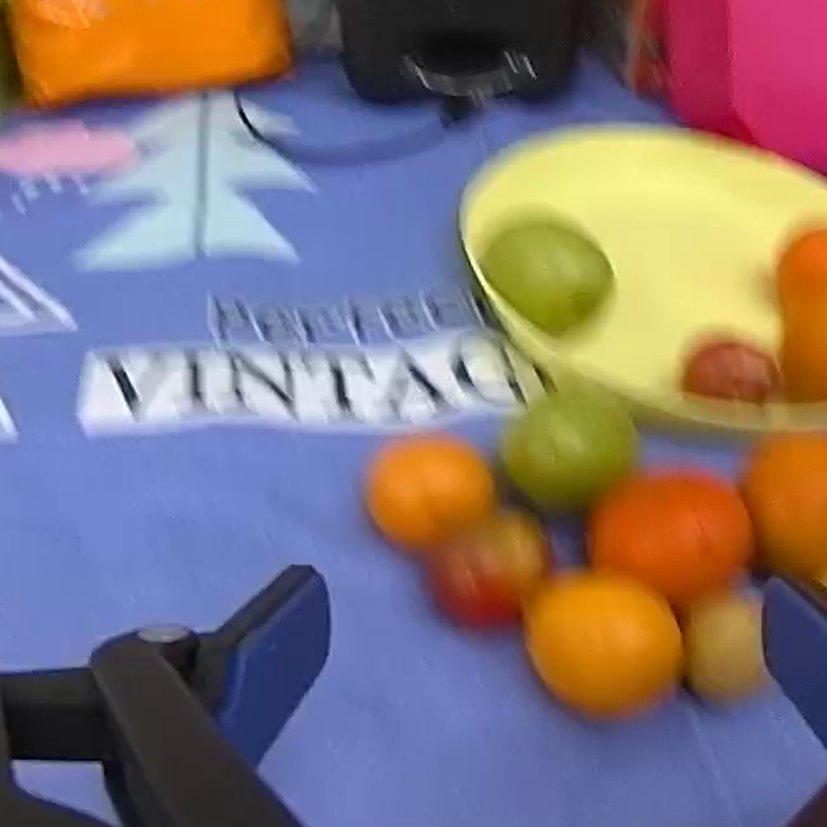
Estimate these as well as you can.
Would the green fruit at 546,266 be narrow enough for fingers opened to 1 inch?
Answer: No.
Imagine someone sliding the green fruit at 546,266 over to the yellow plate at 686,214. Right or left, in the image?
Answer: Right.
